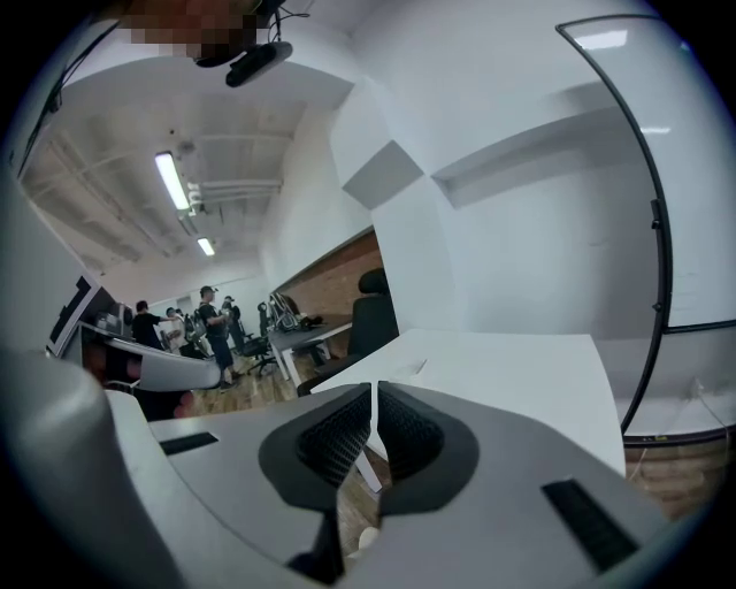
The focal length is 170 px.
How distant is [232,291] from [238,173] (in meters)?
3.375

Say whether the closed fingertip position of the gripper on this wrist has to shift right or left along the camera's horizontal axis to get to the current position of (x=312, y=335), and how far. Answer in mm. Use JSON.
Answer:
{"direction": "left", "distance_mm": 472}

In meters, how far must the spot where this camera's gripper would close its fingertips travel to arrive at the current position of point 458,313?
0.676

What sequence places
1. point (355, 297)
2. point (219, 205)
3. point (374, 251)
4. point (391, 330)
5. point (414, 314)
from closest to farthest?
point (414, 314) < point (391, 330) < point (374, 251) < point (355, 297) < point (219, 205)

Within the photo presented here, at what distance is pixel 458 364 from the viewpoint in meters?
0.480

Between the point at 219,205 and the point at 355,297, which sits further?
the point at 219,205

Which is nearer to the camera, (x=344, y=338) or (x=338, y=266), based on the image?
(x=338, y=266)

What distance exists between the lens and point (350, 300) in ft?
5.740

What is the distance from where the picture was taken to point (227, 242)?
4100mm

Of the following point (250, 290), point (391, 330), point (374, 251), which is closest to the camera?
point (391, 330)

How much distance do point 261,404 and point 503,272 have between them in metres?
2.524

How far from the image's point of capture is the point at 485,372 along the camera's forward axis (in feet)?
1.304

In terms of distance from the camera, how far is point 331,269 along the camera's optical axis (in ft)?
6.127

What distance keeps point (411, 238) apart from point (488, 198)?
1.217 ft

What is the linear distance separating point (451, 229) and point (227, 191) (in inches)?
128.56

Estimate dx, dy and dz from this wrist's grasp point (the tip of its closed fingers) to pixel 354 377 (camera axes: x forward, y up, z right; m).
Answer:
(0.455, -0.242, -0.041)

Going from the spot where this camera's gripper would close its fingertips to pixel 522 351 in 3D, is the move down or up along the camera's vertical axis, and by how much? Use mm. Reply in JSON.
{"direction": "down", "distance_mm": 123}

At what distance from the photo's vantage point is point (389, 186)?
73.1 centimetres

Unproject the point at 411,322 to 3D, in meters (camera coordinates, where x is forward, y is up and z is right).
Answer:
(0.877, -0.157, 0.220)

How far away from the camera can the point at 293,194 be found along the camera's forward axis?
2030 mm

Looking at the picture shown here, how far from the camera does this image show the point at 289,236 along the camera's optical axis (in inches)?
94.04

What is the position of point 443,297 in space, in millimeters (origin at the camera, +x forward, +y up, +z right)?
(702, -21, 317)

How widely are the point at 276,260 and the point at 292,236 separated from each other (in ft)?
3.814

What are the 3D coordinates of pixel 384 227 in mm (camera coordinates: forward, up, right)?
(848, 332, 81)

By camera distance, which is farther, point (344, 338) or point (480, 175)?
point (344, 338)

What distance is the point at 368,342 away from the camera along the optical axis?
44.18 inches

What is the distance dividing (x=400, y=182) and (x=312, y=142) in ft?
5.365
